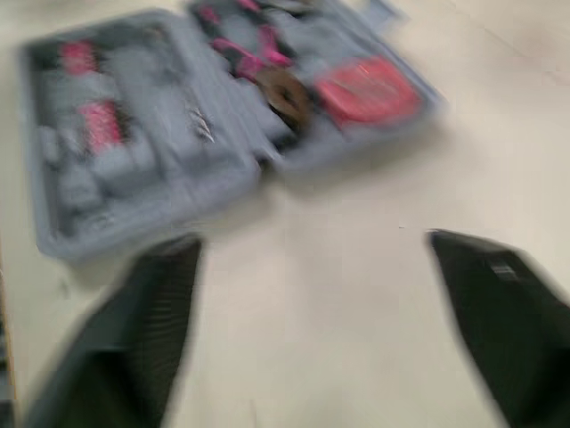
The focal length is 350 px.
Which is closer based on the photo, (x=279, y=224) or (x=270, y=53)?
(x=279, y=224)

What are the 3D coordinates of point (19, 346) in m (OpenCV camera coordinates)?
(-0.125, 0.062, 0.161)

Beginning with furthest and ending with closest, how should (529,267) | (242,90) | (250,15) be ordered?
(250,15), (242,90), (529,267)

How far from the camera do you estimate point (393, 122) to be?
0.21m

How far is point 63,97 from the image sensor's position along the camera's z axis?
0.775 feet

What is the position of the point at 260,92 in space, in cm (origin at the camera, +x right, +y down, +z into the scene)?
(-1.7, -8.0, 22.8)

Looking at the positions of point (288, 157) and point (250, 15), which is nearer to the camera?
point (288, 157)

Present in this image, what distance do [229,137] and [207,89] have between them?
0.158ft

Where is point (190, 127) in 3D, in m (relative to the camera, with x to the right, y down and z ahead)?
(-0.059, -0.053, 0.214)

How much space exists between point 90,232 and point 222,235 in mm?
68

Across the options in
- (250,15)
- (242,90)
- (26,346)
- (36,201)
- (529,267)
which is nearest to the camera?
(529,267)

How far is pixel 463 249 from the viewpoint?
0.08 m

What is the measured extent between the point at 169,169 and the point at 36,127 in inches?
3.91

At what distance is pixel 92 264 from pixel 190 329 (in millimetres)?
120

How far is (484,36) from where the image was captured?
0.904 feet

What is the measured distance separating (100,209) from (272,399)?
13.2 cm

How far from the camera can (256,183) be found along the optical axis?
7.81 inches

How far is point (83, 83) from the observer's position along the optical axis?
23.6 centimetres

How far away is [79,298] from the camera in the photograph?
0.17 meters

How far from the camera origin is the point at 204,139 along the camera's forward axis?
0.685ft

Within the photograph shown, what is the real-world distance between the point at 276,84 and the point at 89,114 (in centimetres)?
12.2

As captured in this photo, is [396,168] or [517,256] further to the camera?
[396,168]

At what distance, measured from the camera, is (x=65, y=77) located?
0.807ft
